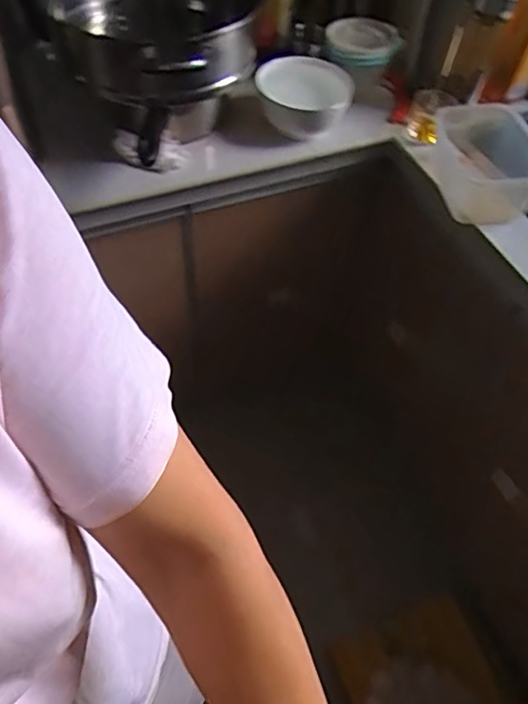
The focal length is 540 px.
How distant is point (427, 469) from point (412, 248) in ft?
1.490

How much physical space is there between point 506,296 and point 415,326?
0.788ft

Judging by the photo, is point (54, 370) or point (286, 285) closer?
point (54, 370)

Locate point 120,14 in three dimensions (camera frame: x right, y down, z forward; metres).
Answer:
(-0.201, -0.475, 0.755)

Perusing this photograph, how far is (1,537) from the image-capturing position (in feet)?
0.662

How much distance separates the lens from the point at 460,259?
32.44 inches

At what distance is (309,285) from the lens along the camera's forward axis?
43.67 inches

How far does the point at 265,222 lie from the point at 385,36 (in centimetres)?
38.2

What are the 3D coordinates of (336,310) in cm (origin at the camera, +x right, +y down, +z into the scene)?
(15.0, -8.6, 110.6)

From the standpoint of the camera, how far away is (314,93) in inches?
30.38

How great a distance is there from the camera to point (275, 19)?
0.854 m

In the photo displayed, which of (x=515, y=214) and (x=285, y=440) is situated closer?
(x=515, y=214)

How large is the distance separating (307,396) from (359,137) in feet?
1.879

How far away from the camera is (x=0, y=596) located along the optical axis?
205 mm

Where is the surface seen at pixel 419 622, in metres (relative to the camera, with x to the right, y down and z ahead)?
(0.306, 0.531, 1.055)

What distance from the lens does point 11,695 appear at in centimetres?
24.3

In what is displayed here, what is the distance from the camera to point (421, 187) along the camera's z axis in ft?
2.717

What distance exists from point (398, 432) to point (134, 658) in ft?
2.603

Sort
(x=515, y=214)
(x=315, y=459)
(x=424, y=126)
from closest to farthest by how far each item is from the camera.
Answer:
(x=515, y=214) → (x=424, y=126) → (x=315, y=459)

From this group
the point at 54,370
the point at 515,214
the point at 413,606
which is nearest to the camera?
the point at 54,370

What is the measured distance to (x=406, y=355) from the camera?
1.042 m

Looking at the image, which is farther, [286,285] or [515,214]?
[286,285]

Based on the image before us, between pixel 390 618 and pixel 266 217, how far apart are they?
841 millimetres
